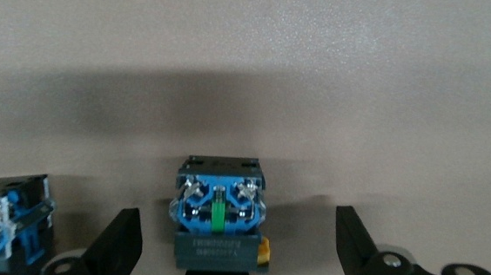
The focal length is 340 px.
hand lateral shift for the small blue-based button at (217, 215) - 0.007 m left
